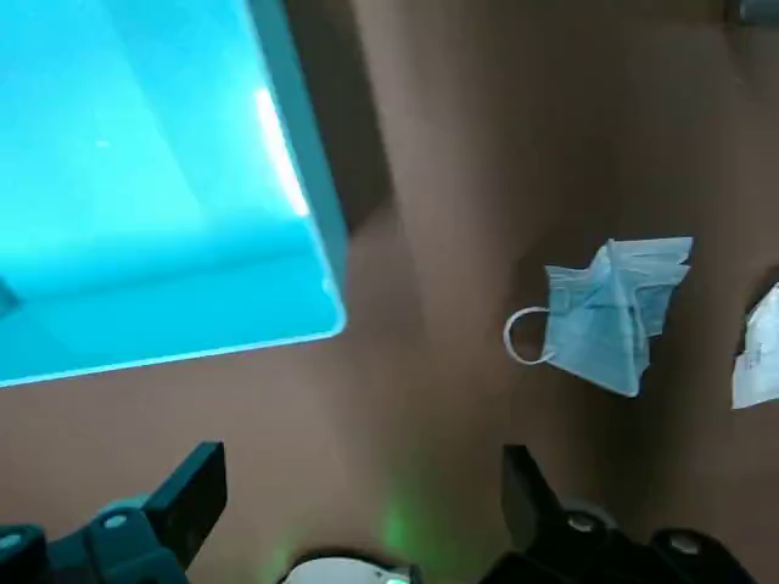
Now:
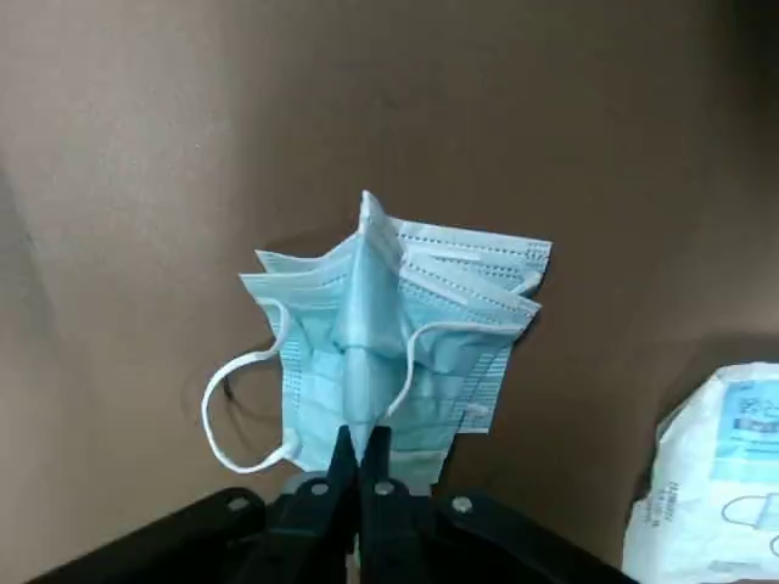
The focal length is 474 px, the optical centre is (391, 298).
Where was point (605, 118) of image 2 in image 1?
[704, 179]
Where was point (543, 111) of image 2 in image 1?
[672, 182]
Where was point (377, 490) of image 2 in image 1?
on the gripper
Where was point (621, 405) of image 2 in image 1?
[724, 308]
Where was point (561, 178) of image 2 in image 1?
[683, 209]
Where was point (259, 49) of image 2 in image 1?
[535, 185]
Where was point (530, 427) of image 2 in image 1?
[673, 328]
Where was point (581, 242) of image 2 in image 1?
[695, 235]
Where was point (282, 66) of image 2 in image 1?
[546, 190]
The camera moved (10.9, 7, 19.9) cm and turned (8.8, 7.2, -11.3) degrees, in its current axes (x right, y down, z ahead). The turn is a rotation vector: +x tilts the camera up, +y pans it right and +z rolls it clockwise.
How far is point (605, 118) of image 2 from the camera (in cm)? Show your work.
Match in image 1: (704, 179)
Lens distortion: small
Without the rotation = (704, 179) rotated by (-8.8, -7.2, 11.3) degrees = (629, 311)
Disparity in y = 311 − 118 = 193 px
Pixels from centre = 311 − 298 = 13 px
Depth = (focal length × move down − pixels from centre × move ahead) / disparity = (474 × 7 − 13 × 19.9) / 193 = (3318 − 258.7) / 193 = 3059.3 / 193 = 15.9 cm
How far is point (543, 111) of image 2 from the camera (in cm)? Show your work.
Match in image 1: (672, 182)
Lens distortion: small
Without the rotation = (672, 182) rotated by (-8.8, -7.2, 11.3) degrees = (602, 308)
Disparity in y = 308 − 111 = 197 px
Pixels from centre = 308 − 298 = 10 px
Depth = (focal length × move down − pixels from centre × move ahead) / disparity = (474 × 7 − 10 × 19.9) / 197 = (3318 − 199) / 197 = 3119 / 197 = 15.8 cm
